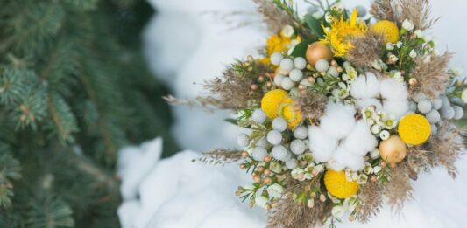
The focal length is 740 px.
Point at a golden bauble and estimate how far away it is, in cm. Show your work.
Location: (392, 149)
Edge pixels: (379, 153), (406, 147)
Size in the image = sqrt((406 - 379)**2 + (153 - 147)**2) = 28 px
True size ~ 2.4 cm
Depth = focal length * true size / size in the image = 740 * 2.4 / 28 = 63.4 cm
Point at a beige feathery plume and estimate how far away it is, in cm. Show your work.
Location: (431, 74)
Edge pixels: (421, 93), (446, 51)
Size in the image = sqrt((446 - 421)**2 + (93 - 51)**2) = 49 px
True size ~ 4.1 cm
Depth = focal length * true size / size in the image = 740 * 4.1 / 49 = 61.9 cm
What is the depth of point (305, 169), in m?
0.663
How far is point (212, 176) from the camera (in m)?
0.804
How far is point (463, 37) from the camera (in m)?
0.781
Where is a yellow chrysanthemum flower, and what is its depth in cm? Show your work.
Location: (343, 33)
Edge pixels: (330, 45), (357, 14)
Size in the image = sqrt((357 - 330)**2 + (45 - 14)**2) = 41 px
True size ~ 3.7 cm
Depth = focal length * true size / size in the image = 740 * 3.7 / 41 = 66.8 cm
